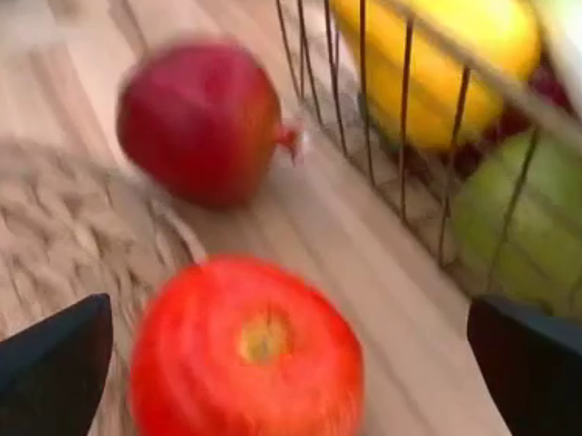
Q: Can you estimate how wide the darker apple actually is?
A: For the darker apple, the width is 7.6 cm.
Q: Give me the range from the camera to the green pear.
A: From the lens, the green pear is about 18.0 cm away.
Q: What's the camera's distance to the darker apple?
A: The darker apple is at a depth of 21.8 cm.
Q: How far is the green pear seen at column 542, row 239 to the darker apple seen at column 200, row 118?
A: The real-world distance between the green pear and the darker apple is approximately 14.2 cm.
